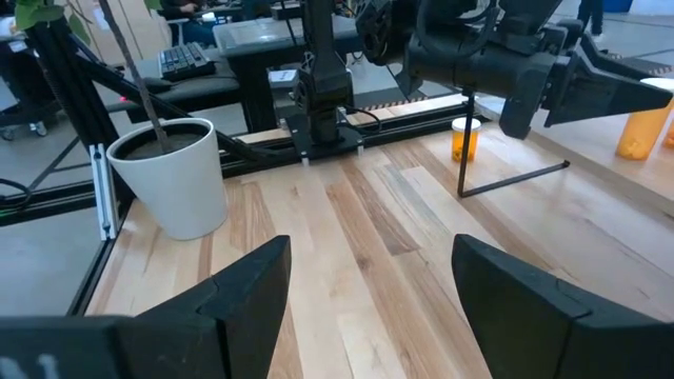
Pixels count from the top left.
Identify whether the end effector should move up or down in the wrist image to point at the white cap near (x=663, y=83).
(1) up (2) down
1
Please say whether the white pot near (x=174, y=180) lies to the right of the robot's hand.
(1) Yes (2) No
2
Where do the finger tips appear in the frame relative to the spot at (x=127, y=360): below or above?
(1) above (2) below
1
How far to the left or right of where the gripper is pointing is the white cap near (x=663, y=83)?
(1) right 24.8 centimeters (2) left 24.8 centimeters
1
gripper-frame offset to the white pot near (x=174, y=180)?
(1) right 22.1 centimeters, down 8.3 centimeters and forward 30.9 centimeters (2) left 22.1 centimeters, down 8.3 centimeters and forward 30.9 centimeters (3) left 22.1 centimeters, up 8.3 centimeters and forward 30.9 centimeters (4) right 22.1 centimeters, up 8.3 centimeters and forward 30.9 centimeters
2
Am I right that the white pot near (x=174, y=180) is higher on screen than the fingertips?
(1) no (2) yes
2
